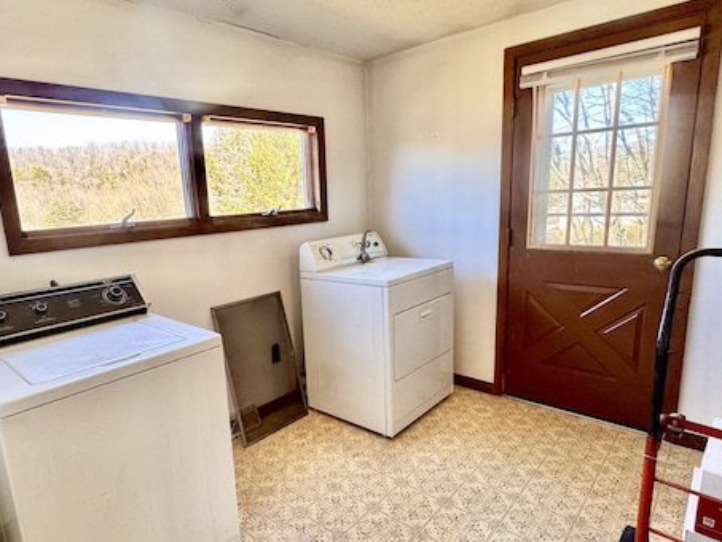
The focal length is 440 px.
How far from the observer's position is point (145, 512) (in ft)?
4.27

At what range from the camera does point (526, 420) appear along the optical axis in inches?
106

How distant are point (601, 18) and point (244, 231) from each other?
6.96 ft

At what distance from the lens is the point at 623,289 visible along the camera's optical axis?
2518mm

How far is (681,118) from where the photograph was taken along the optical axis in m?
2.29

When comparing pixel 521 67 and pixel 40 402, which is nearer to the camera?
pixel 40 402

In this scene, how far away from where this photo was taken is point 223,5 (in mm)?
2120

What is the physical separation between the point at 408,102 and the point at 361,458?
2.26 m

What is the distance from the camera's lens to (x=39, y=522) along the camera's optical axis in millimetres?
1071

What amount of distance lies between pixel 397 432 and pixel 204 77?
2183 millimetres

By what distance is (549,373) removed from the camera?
9.25 ft

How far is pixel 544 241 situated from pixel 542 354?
0.69 m

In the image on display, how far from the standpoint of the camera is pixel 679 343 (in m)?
2.39

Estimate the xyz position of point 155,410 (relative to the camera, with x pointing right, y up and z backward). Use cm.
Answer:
(-65, -44, -131)

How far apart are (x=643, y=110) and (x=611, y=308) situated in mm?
1007

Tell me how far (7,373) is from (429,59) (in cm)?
281

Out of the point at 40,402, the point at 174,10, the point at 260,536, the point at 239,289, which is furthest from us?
the point at 239,289

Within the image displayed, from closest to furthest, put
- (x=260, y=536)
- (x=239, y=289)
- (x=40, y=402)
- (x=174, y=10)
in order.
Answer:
(x=40, y=402) < (x=260, y=536) < (x=174, y=10) < (x=239, y=289)

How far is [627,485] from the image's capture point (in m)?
2.09

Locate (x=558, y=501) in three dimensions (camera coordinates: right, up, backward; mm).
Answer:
(837, -999, -1974)

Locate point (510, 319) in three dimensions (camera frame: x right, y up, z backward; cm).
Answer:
(92, -31, -289)

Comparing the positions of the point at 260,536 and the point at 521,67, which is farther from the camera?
the point at 521,67
